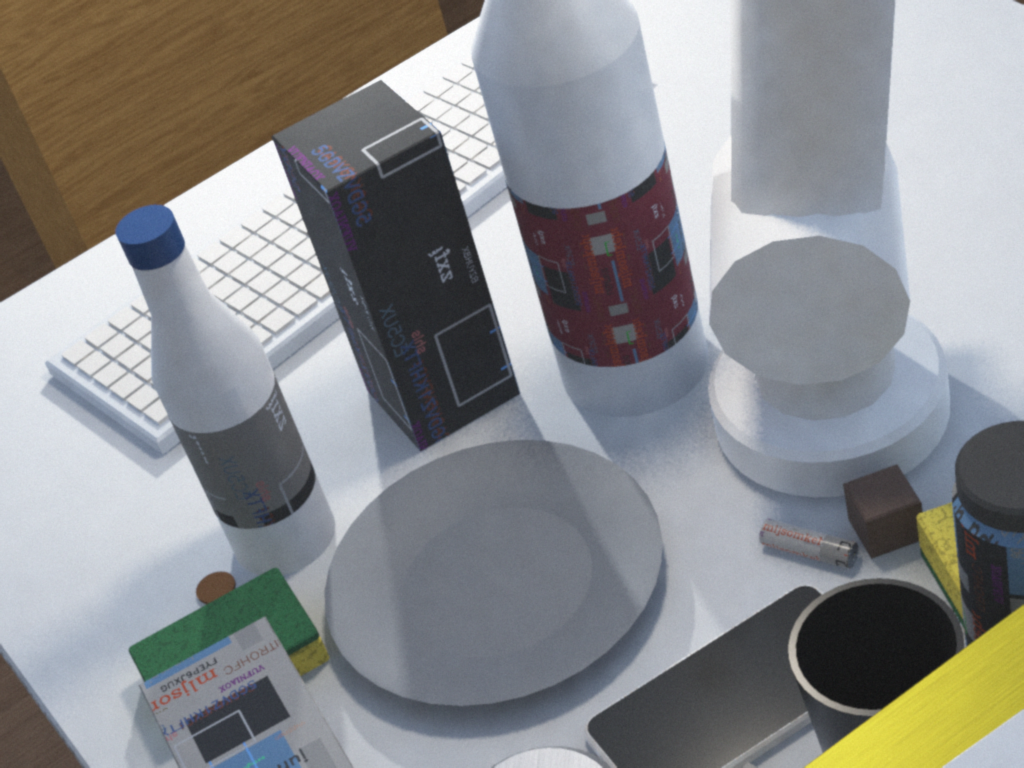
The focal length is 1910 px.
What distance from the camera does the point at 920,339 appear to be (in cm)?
104.2

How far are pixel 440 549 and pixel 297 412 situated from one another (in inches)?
6.46

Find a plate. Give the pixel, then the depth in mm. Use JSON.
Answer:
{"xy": [493, 572], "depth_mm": 1030}

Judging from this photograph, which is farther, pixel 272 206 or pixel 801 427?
pixel 272 206

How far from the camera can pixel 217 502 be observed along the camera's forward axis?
3.403ft

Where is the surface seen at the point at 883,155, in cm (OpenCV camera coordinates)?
(17.9, -11.0, 92.0)

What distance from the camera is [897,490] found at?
0.974 metres

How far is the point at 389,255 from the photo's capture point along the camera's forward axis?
40.50 inches

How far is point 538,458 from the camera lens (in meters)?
1.071

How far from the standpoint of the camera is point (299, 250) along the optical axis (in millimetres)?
1256

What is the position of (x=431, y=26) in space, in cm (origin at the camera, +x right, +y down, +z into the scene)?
(-11.3, -50.1, 268.1)

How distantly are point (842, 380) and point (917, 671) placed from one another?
0.632 ft

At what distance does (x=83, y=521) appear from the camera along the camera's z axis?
113.7 cm

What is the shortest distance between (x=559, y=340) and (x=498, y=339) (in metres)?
0.039

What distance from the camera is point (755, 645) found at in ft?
3.118

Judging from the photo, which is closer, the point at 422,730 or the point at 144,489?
the point at 422,730

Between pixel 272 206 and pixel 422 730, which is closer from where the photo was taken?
pixel 422 730

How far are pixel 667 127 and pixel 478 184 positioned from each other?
13.6 centimetres

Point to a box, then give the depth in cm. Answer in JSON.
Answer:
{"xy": [399, 261], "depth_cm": 103.4}
